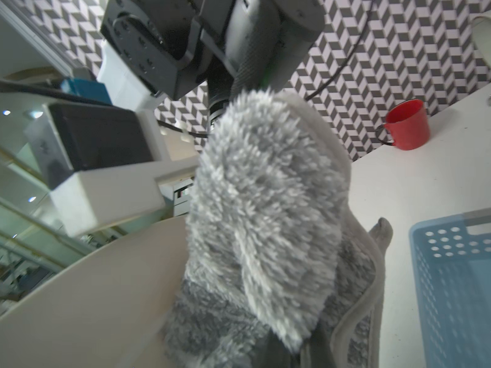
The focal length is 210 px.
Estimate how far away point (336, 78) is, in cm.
54.5
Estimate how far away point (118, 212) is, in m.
0.08
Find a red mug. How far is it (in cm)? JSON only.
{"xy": [406, 125], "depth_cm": 48.9}
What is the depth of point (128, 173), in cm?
8.5
